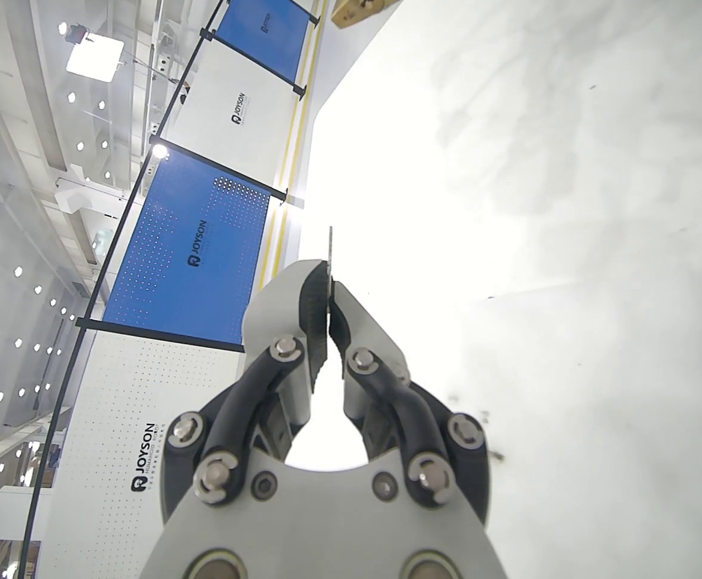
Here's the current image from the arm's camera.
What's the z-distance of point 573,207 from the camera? 0.196 m
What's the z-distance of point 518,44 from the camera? 0.262 m
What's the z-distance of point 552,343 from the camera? 0.184 m
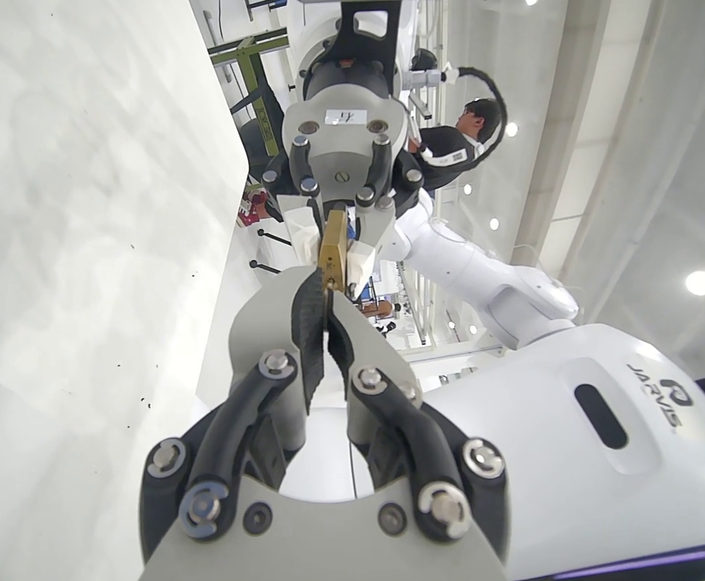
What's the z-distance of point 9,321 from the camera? 0.144 m
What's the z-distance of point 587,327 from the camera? 0.419 m
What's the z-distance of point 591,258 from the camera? 3.778 m
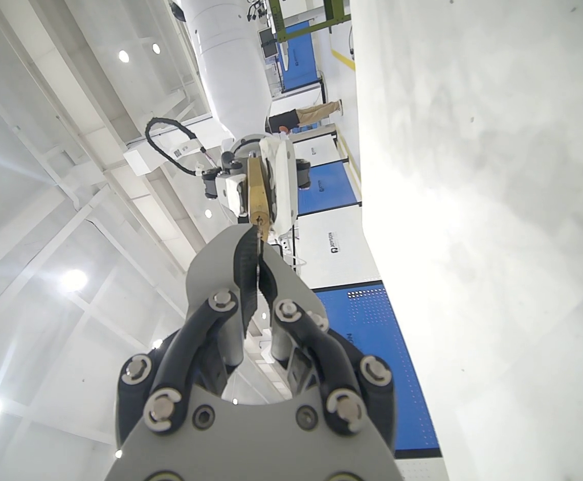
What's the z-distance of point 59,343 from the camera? 2.306 m
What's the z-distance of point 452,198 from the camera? 0.259 m
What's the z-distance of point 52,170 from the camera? 2.470 m
